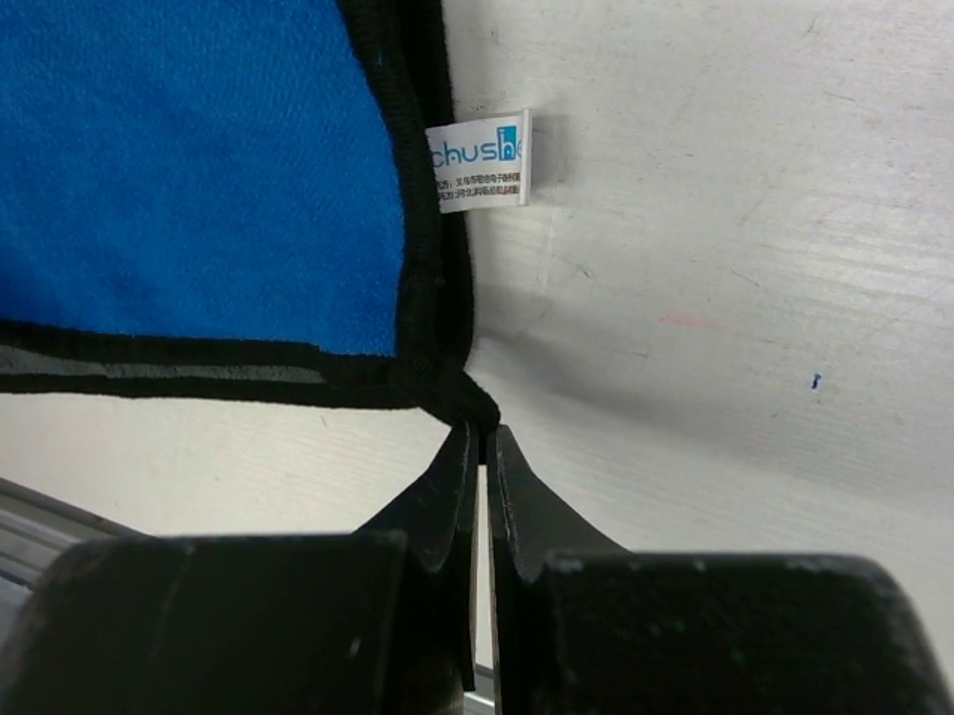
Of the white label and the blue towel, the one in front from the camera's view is the white label.
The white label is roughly 2.4cm across.
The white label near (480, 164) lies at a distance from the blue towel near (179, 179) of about 9.0cm.
